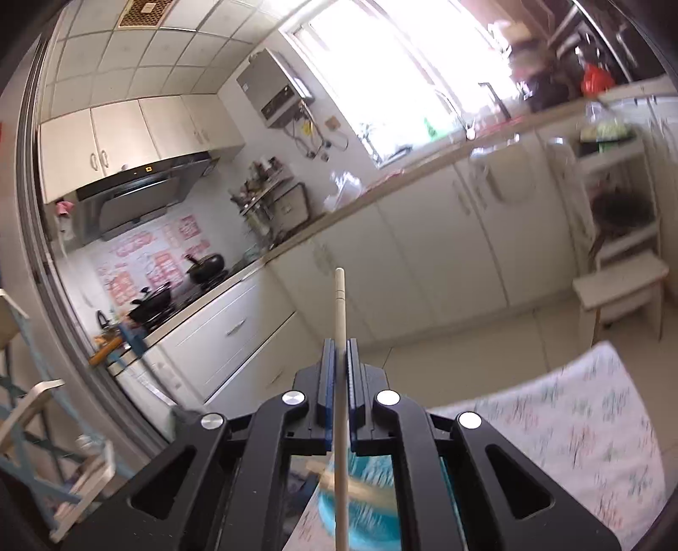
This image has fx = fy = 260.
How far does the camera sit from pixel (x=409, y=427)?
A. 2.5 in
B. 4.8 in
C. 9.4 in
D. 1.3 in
A.
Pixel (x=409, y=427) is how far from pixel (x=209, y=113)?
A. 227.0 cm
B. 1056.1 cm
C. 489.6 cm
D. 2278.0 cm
A.
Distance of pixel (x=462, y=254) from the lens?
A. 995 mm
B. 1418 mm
A.
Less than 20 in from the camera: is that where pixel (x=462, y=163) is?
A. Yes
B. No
B.
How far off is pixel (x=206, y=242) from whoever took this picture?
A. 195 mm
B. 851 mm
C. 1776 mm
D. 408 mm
C.
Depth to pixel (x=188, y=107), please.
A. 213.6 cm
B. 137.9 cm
B.
